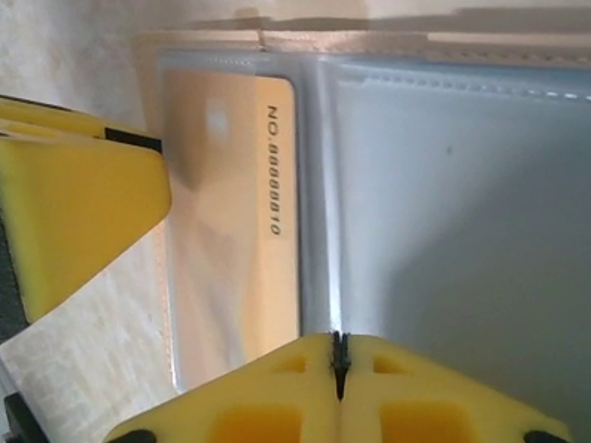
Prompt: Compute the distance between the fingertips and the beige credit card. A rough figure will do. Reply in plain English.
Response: The beige credit card is 6 cm away.

